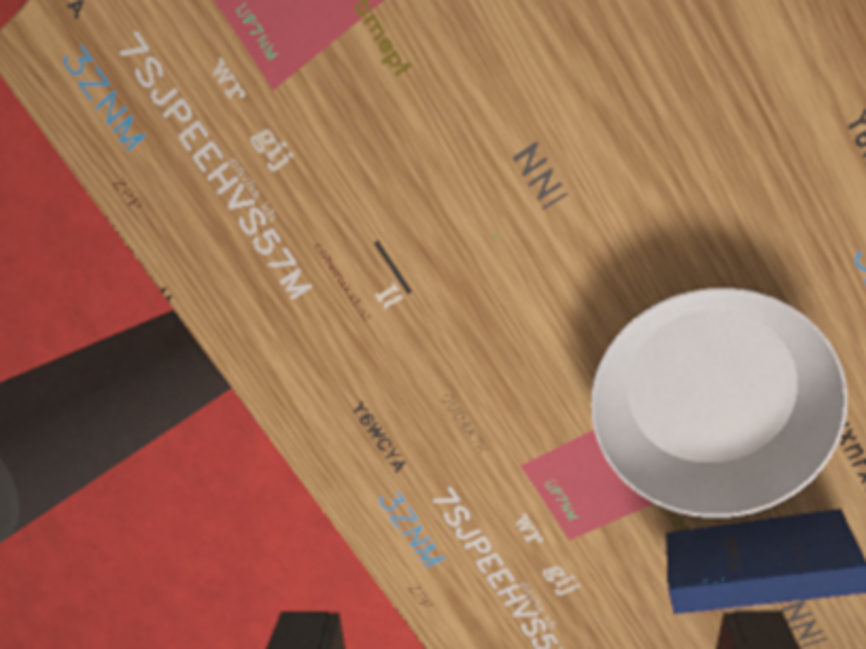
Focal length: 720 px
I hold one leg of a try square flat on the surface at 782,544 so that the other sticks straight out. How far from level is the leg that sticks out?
0°
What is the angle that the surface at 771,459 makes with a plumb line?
41°
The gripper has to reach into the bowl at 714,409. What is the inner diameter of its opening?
11 centimetres
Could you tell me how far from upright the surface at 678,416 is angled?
90°
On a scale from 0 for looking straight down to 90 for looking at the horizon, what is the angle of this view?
23°
